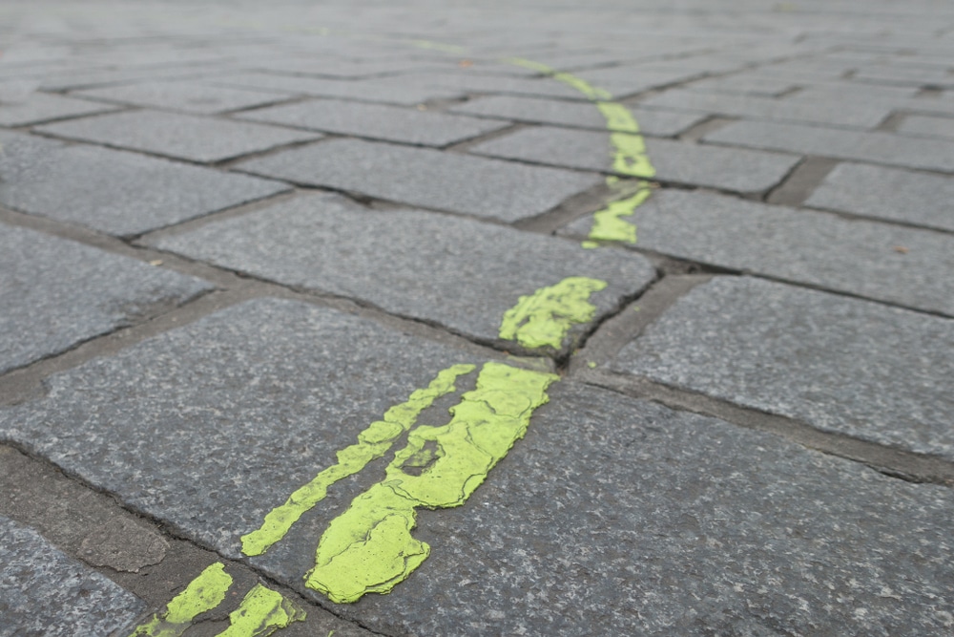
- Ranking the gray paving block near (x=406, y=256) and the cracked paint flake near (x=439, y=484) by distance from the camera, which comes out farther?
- The gray paving block.
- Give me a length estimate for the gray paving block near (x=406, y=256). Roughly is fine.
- Roughly 20cm.
